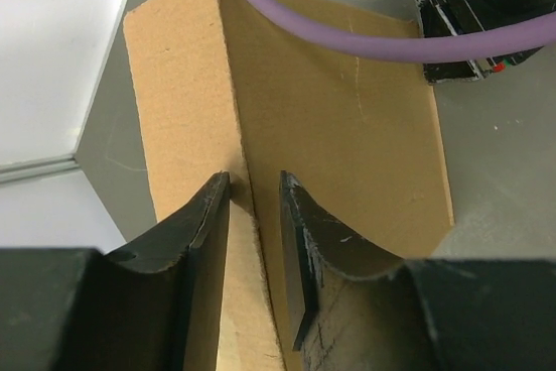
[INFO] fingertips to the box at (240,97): 3.8 cm.
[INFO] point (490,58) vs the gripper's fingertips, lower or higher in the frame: Higher.
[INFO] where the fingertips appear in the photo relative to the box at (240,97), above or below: Below.
